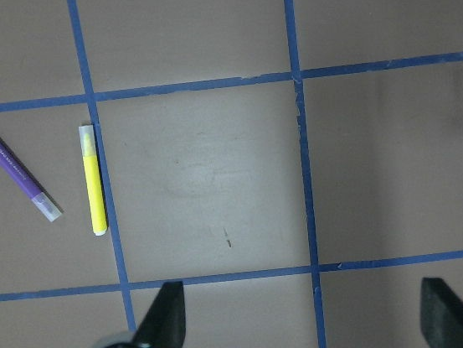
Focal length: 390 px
(1) Distance and direction, both horizontal and vertical, from the gripper's aim to the purple pen?
Solution: It needs 31.7 centimeters left and 0.0 centimeters up.
(2) how far do the fingers have to go forward to get to the purple pen
Solution: About 29.6 centimeters.
